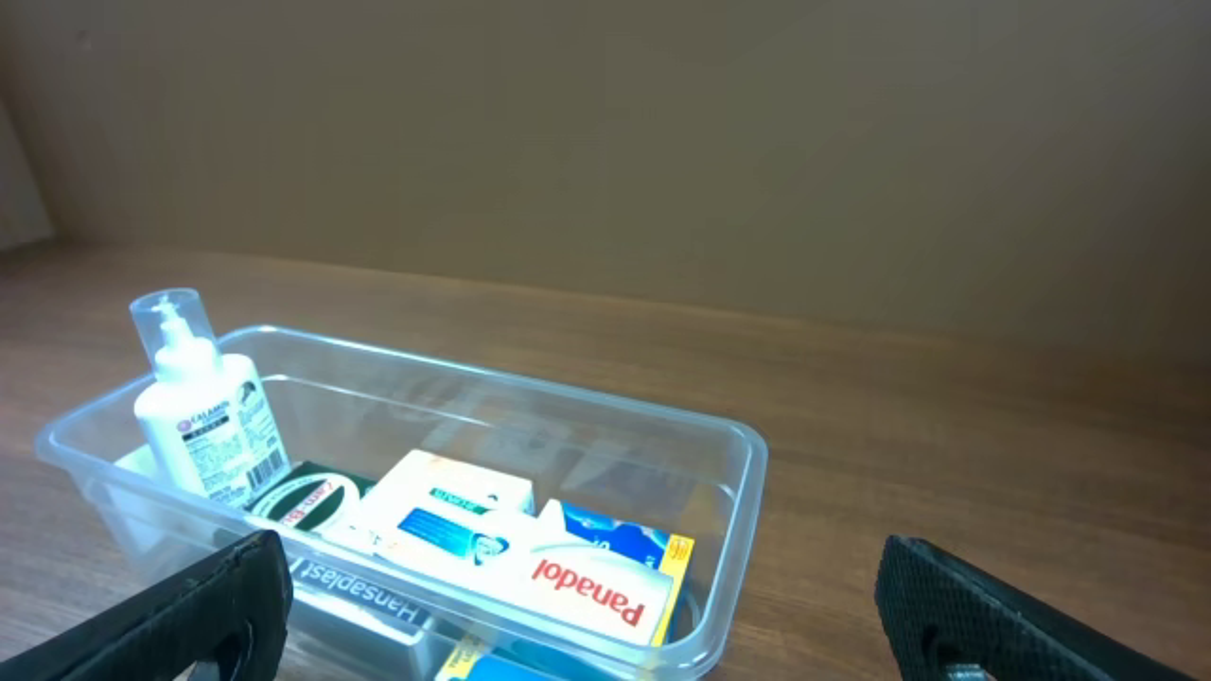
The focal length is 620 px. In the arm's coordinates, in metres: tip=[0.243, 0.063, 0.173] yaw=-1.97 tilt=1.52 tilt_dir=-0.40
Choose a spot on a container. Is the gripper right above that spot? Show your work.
Container: at (653, 464)
Spot straight below the gripper: below the picture
Offset right in the picture: about 0.026 m
Offset up in the picture: about 0.181 m
Picture right, in the arm's axes = (cos(yaw), sin(yaw)) = (cos(-1.97), sin(-1.97)) = (-0.389, -0.921)
Picture up, in the arm's axes = (-sin(yaw), cos(yaw)) = (0.921, -0.389)
Move = offset right * picture right + offset up * picture up = 0.026 * (-0.389, -0.921) + 0.181 * (0.921, -0.389) = (0.157, -0.094) m
New position = tip + move = (0.243, 0.063) + (0.157, -0.094) = (0.400, -0.031) m
Length of the move = sqrt(0.157^2 + (-0.094)^2) = 0.183 m
Lined up (within 0.02 m)? 0.183 >= 0.02, so no
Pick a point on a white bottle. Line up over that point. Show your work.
White bottle: at (203, 415)
Spot straight below the gripper: below the picture
Offset right in the picture: about -0.203 m
Offset up in the picture: about 0.185 m
Picture right, in the arm's axes = (cos(yaw), sin(yaw)) = (cos(-1.97), sin(-1.97)) = (-0.389, -0.921)
Picture up, in the arm's axes = (-sin(yaw), cos(yaw)) = (0.921, -0.389)
Move = offset right * picture right + offset up * picture up = -0.203 * (-0.389, -0.921) + 0.185 * (0.921, -0.389) = (0.249, 0.115) m
New position = tip + move = (0.243, 0.063) + (0.249, 0.115) = (0.492, 0.178) m
Length of the move = sqrt(0.249^2 + 0.115^2) = 0.274 m
Already lined up (within 0.02 m)? 0.274 >= 0.02, so no
